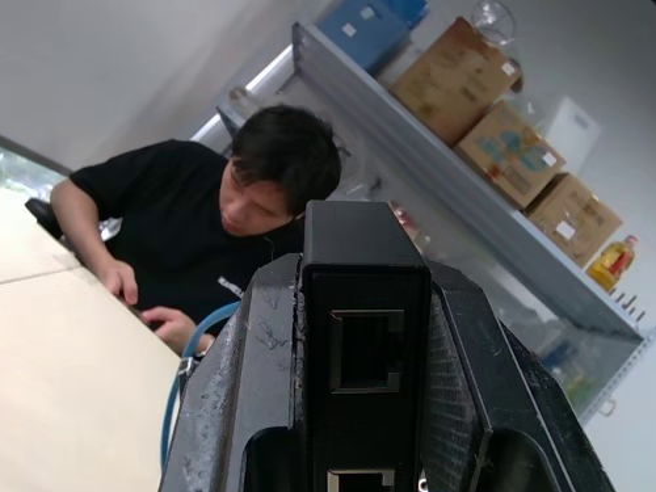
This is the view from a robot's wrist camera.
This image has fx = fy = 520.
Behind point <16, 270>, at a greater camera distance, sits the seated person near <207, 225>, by 19.0 in.
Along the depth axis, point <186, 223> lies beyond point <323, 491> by 35.9 in.
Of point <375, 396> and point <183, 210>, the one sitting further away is point <183, 210>.
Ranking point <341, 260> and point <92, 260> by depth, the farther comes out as point <92, 260>.
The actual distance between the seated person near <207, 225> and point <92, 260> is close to 8.7 in.
